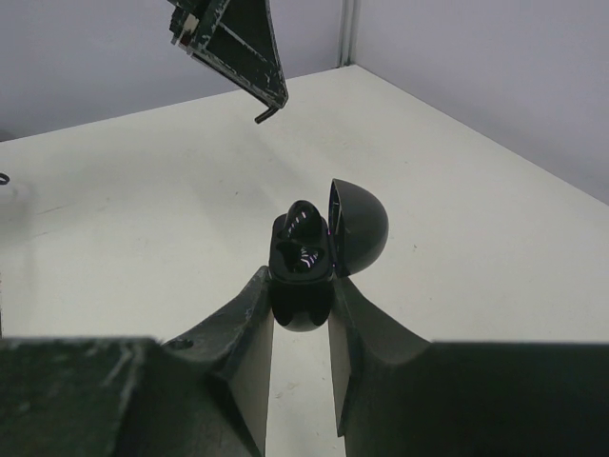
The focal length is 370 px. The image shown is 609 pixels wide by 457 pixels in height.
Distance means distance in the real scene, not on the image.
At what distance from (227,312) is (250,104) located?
0.639 meters

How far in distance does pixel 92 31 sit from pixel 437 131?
23.68 inches

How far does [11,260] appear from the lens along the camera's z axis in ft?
1.298

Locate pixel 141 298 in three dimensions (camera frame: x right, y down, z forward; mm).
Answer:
(-164, 67, 367)

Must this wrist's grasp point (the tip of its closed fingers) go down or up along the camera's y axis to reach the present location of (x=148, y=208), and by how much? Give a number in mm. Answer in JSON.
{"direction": "up", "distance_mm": 45}

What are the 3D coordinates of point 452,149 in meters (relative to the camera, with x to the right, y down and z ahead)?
(0.235, -0.132, 0.592)

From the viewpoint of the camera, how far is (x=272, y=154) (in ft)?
1.838

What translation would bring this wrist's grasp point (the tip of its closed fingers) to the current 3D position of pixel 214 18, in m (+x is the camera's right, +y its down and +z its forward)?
(-0.061, -0.163, 0.101)

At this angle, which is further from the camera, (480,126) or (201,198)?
(480,126)

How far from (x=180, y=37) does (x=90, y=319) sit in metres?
0.264

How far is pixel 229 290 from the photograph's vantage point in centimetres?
37.8

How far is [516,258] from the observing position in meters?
0.425

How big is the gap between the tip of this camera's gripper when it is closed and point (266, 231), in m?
0.296

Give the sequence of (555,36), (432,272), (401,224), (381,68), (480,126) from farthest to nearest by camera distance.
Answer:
(381,68) → (480,126) → (555,36) → (401,224) → (432,272)

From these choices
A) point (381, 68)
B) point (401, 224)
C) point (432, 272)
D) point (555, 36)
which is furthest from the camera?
point (381, 68)

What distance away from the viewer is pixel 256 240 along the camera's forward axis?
0.430 metres

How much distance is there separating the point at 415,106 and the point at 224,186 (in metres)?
0.413

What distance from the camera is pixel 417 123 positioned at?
25.63 inches

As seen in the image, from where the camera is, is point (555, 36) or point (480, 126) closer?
point (555, 36)

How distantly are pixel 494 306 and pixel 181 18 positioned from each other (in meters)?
0.377

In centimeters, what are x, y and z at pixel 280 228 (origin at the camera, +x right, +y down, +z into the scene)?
(-0.9, -0.1, 13.6)

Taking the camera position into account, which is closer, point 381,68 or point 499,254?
point 499,254

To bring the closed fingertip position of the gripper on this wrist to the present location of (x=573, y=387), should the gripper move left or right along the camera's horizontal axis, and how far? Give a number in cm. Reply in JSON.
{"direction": "right", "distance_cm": 2.5}

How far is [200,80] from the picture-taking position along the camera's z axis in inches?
29.63

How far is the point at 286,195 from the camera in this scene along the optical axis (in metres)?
0.492

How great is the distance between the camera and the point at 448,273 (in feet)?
1.332

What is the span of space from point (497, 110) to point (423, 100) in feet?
0.528
